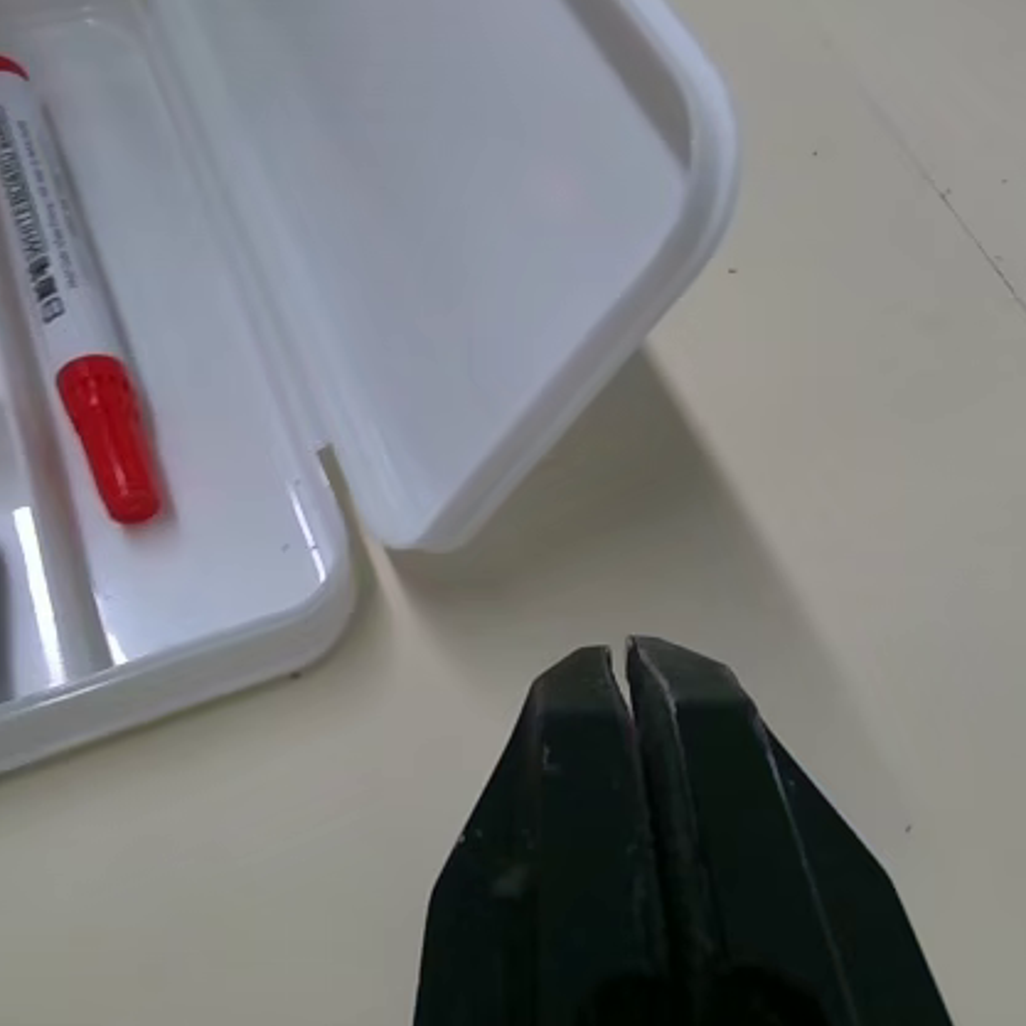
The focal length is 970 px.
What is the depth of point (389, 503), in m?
0.163
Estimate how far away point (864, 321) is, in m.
0.225
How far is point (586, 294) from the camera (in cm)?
13.0
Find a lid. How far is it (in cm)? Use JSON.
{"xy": [478, 173], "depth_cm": 14.9}
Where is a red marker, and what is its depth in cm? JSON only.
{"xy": [57, 276], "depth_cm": 18.8}
